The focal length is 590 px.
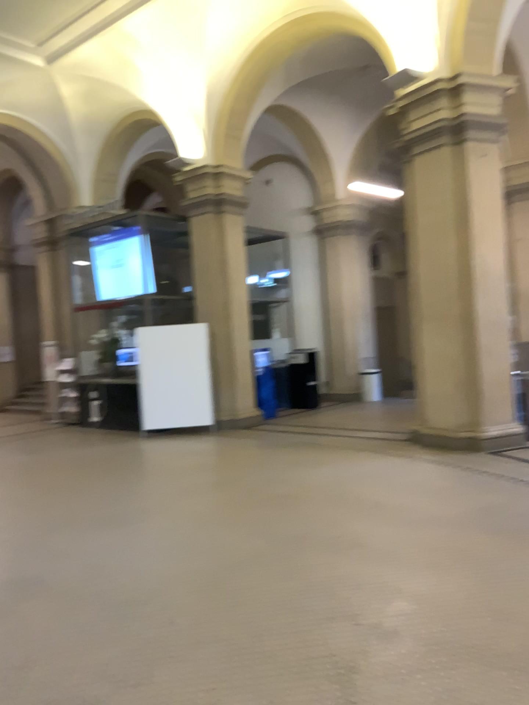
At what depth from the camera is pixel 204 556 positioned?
425cm

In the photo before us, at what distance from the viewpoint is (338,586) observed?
365 centimetres

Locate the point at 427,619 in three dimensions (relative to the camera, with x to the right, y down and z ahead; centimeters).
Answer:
(89, 149, 320)

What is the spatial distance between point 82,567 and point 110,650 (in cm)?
124

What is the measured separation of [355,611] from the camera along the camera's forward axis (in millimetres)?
3330

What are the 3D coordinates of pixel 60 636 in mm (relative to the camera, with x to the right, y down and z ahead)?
(-1122, 1613, 3268)

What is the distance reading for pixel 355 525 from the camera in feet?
15.3

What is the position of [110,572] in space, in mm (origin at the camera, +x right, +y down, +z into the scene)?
(-1063, 1583, 4098)

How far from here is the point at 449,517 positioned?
478 cm

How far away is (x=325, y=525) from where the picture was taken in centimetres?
468

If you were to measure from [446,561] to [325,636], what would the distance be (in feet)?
4.11

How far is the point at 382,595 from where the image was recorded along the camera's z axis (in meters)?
3.52

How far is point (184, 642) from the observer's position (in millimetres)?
3115

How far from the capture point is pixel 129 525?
498cm
